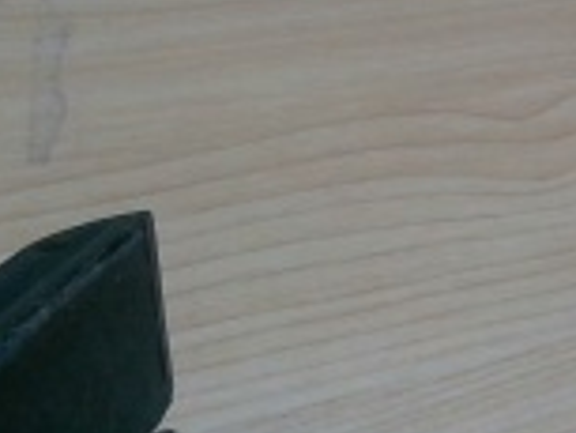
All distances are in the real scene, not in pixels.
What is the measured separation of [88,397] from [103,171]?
0.467 feet

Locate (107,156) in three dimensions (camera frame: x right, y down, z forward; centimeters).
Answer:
(-4.3, -1.5, 22.1)

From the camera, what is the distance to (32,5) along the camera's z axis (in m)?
0.292

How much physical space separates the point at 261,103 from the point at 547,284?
10.0 centimetres

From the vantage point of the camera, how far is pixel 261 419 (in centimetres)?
15.3

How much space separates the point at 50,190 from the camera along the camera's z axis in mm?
213

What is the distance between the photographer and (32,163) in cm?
22.3

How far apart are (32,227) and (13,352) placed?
139 millimetres

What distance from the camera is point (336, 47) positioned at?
9.82 inches

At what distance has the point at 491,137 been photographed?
0.205m

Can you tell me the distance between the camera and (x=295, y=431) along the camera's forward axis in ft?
0.490

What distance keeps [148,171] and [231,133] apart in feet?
0.076

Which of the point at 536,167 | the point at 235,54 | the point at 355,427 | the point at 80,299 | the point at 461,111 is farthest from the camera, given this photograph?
the point at 235,54

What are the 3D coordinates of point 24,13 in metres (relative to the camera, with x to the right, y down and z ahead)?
(-0.082, -0.065, 0.288)

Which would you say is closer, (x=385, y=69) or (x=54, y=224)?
(x=54, y=224)

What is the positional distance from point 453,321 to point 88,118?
121mm

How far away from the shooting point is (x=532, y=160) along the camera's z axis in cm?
19.7

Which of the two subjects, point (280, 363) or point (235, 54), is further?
point (235, 54)

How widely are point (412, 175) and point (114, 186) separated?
71 millimetres

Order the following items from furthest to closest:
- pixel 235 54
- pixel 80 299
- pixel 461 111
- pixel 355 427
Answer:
1. pixel 235 54
2. pixel 461 111
3. pixel 355 427
4. pixel 80 299

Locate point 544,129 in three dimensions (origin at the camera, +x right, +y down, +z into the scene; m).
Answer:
(0.066, -0.023, 0.205)

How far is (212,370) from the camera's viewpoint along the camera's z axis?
0.163 meters

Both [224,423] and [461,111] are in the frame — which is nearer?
[224,423]
